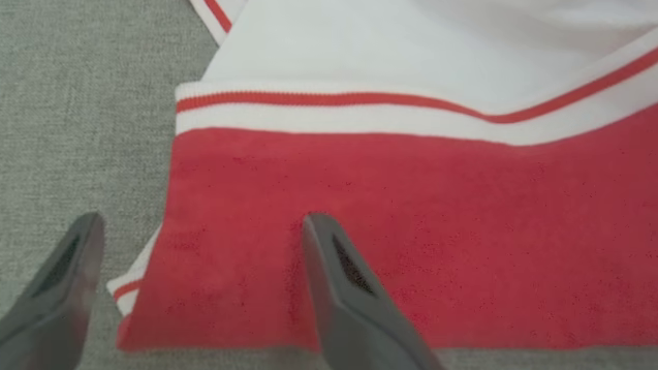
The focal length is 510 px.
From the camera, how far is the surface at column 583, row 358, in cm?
13.5 cm

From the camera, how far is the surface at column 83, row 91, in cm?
14.4 cm

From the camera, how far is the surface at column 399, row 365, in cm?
7.5 cm

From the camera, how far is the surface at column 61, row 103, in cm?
14.1 cm

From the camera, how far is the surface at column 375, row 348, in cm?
7.7 cm

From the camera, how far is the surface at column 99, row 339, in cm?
11.3 cm

